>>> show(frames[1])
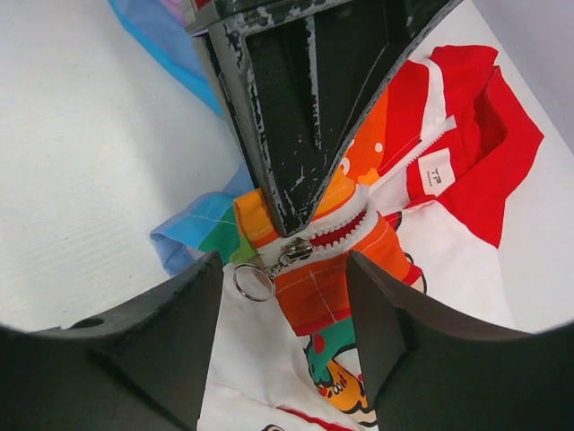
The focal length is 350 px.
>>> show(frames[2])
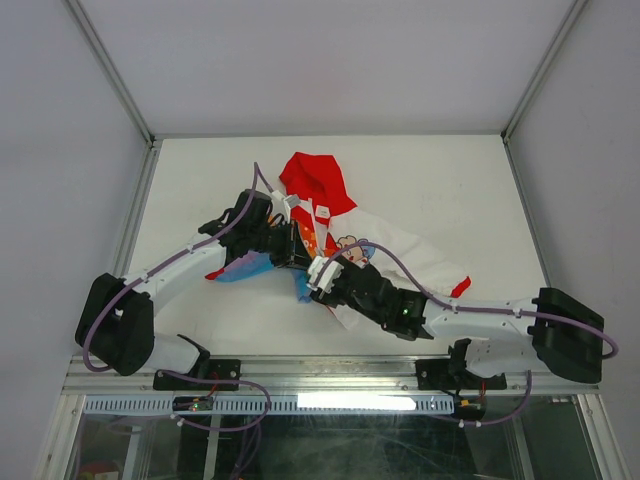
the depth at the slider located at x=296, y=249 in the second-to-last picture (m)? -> 0.145 meters
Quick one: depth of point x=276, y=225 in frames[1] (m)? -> 0.140 meters
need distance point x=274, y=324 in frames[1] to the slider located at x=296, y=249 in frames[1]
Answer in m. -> 0.131 meters
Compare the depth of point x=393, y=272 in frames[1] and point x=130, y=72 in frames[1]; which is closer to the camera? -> point x=393, y=272 in frames[1]
